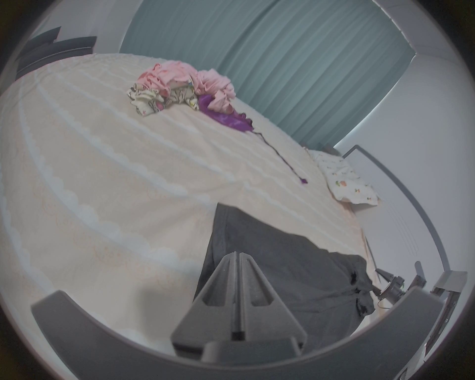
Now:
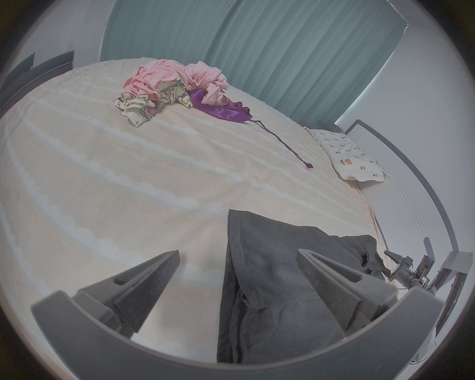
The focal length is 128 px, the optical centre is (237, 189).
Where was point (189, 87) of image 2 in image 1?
[199, 91]
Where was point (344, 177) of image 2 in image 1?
[338, 198]
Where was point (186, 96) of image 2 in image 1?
[194, 98]
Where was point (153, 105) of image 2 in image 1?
[162, 100]
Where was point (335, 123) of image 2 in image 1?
[334, 147]
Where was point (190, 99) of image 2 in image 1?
[197, 102]
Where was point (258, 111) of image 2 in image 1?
[261, 125]
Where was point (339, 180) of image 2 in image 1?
[333, 200]
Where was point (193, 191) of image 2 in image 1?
[185, 180]
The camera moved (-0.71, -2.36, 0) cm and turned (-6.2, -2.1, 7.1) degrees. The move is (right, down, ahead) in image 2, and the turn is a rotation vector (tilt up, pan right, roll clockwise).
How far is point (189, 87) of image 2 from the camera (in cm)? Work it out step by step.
In image 1: (199, 91)
Lens distortion: too large to triangulate
Depth ≈ 28.7 cm
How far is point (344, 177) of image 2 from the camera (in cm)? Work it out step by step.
In image 1: (338, 198)
Lens distortion: too large to triangulate
Depth ≈ 61.4 cm
